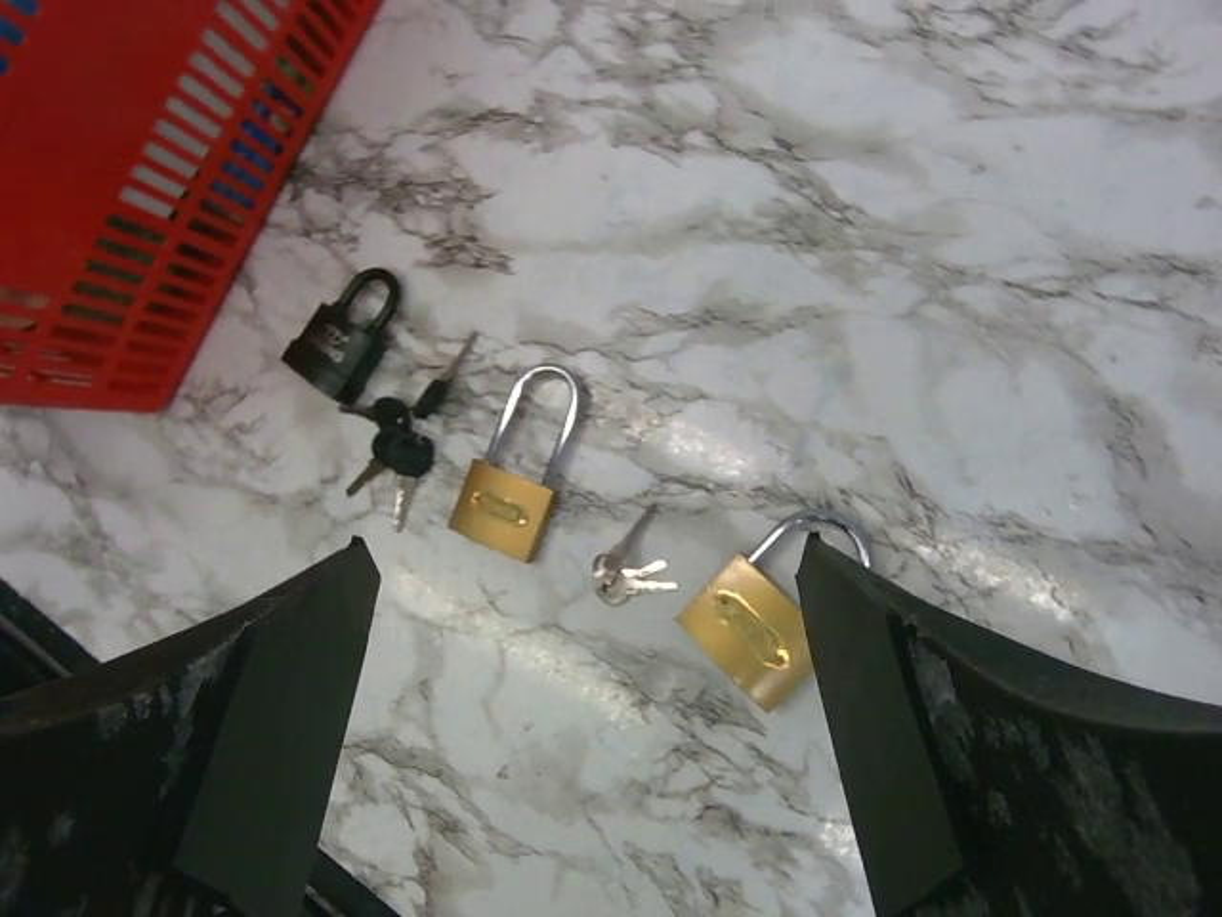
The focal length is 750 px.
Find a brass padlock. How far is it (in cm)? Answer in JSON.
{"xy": [503, 511], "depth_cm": 43.7}
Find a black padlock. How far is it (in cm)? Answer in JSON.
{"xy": [337, 352], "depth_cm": 47.6}
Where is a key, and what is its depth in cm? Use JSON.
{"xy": [430, 402], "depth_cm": 46.5}
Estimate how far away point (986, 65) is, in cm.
39.7
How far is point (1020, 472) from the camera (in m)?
0.367
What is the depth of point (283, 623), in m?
0.108
